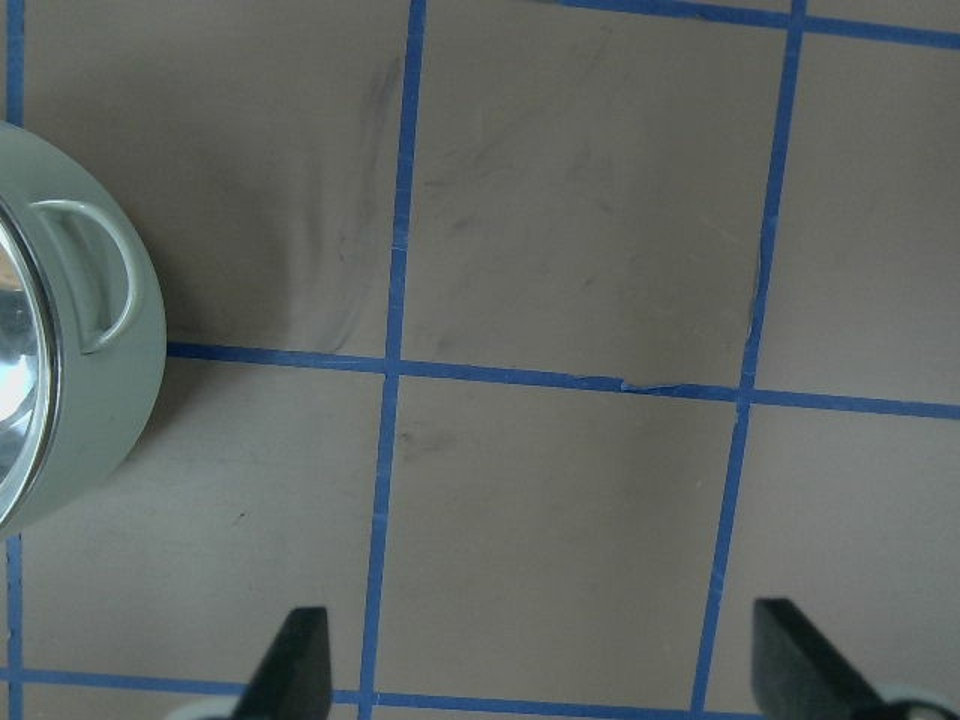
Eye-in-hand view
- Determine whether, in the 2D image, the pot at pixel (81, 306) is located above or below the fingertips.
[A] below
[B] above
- B
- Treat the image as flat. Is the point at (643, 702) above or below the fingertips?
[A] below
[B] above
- A
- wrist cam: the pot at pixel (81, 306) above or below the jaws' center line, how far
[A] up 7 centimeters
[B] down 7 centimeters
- A
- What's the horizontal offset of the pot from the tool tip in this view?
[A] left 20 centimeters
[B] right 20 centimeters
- A
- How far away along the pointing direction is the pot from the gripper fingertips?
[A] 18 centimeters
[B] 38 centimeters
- A
